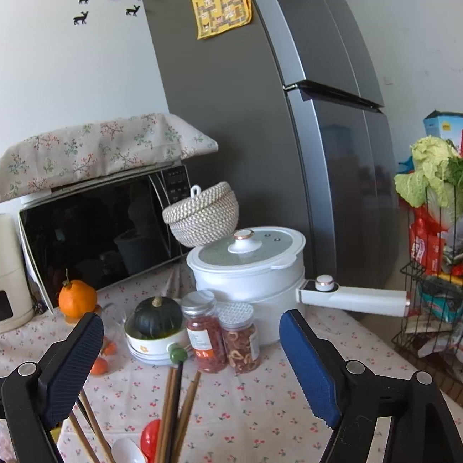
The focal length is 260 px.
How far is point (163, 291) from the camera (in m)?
0.752
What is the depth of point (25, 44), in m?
0.639
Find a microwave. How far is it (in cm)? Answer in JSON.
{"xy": [102, 230], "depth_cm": 61.1}
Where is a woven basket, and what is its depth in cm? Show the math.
Pixel: (205, 217)
Edge pixels: (170, 228), (236, 199)
Span in pixels = sqrt((236 - 170)^2 + (228 - 199)^2) = 72 px
Real span ≈ 16.1 cm
Distance from the camera = focal length * real span / span in pixels = 260 * 16.1 / 72 = 58.1 cm
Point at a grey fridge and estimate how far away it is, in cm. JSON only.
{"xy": [284, 89], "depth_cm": 57.0}
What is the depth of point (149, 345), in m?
0.456
